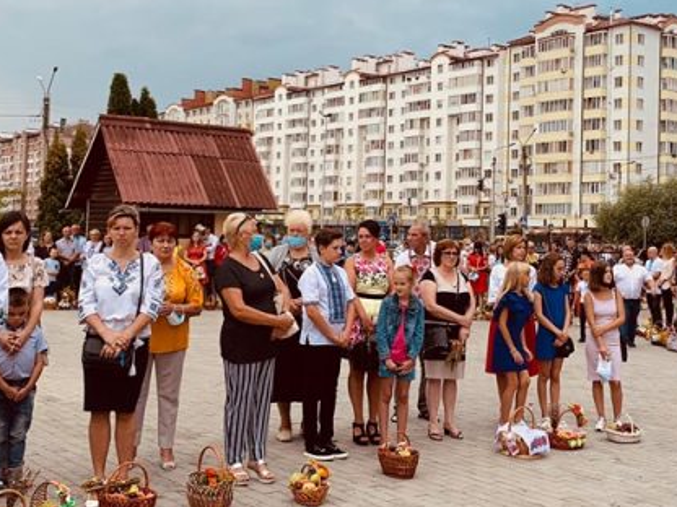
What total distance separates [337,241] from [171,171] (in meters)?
22.1

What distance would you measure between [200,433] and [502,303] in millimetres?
3271

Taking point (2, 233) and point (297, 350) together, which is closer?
point (2, 233)

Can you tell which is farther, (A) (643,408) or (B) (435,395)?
(A) (643,408)

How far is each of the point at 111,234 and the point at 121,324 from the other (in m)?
0.64

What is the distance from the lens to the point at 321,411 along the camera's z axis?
8.39 meters

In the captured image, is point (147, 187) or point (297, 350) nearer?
point (297, 350)

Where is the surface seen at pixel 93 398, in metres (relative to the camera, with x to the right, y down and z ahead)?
(-1.73, 1.03, 6.70)

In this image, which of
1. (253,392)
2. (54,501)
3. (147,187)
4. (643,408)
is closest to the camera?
(54,501)

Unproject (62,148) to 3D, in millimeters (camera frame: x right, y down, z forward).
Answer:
(-14616, -5636, 49457)

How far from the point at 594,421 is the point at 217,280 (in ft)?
17.5

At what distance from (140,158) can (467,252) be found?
1230cm

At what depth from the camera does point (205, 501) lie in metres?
6.39

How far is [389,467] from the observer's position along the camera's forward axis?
7612 mm

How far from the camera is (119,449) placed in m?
6.90

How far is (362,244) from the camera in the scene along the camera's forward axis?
28.5 feet

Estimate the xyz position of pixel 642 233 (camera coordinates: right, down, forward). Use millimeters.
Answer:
(24904, -1638, 72961)

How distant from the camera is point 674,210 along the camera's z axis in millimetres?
72320

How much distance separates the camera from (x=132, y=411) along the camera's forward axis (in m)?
6.84

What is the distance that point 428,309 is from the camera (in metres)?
9.07

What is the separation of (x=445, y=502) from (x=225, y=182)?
23927 mm

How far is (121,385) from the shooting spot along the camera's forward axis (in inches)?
265

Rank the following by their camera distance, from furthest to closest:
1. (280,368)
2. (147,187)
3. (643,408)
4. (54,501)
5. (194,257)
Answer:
(147,187) → (194,257) → (643,408) → (280,368) → (54,501)
